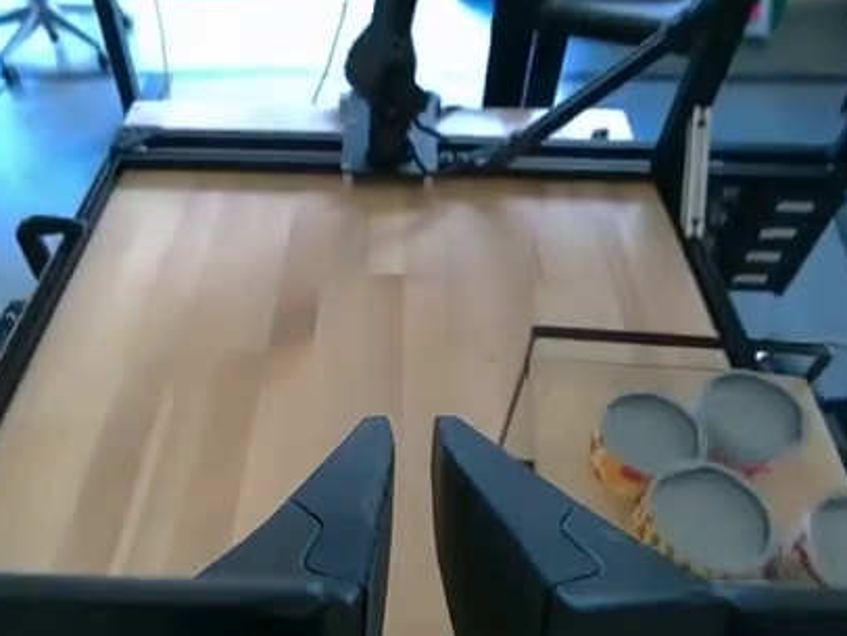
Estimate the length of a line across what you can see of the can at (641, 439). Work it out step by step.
Real size: about 7.0 cm
Opposite edges: (592, 468), (687, 412)
Apparent size = sqrt((687 - 592)^2 + (468 - 412)^2) = 110 px
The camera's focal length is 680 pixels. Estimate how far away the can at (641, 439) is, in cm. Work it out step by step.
Distance = focal length * real size / apparent size = 680 * 7.0 / 110 = 43.3 cm
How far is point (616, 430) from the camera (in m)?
0.420
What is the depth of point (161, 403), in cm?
65.4
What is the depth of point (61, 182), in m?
2.339
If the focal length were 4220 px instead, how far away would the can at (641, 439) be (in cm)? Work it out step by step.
Distance = focal length * real size / apparent size = 4220 * 7.0 / 110 = 268.5 cm
